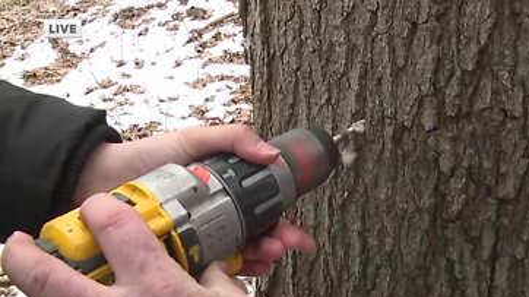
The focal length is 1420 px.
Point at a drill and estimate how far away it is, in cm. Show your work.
Position in the image: (203, 207)
Edge pixels: (51, 253), (338, 160)
Apparent size = sqrt((338 - 51)^2 + (253 - 160)^2) = 302 px
Physical size: about 18.6 cm
Distance = focal length * physical size / apparent size = 1420 * 18.6 / 302 = 87.5 cm
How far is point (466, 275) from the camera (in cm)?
100.4
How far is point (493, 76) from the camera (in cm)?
94.2
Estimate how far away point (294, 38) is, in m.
1.009
